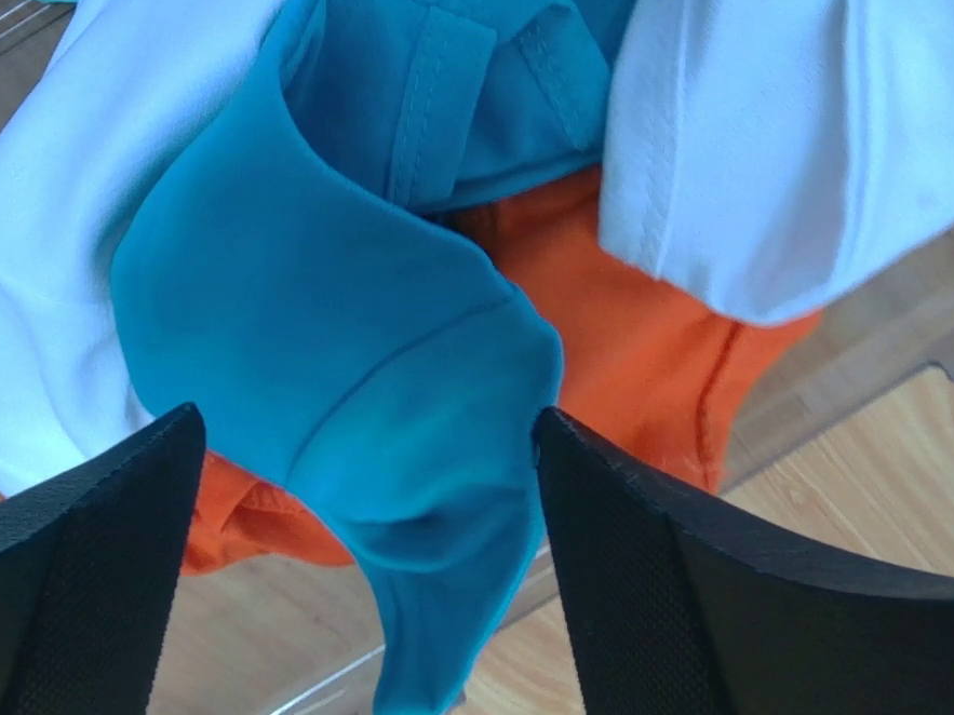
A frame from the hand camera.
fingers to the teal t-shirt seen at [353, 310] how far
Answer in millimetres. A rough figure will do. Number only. 24
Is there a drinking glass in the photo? No, there is no drinking glass in view.
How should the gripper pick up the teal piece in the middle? Pinch a fold and lift slowly.
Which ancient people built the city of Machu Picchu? The Inca built Machu Picchu.
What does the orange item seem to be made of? It seems to be made of soft fabric.
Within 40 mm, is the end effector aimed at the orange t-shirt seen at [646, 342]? No
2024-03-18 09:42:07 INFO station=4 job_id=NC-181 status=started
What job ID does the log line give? NC-181
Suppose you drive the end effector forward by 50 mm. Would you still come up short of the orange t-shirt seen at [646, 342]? No
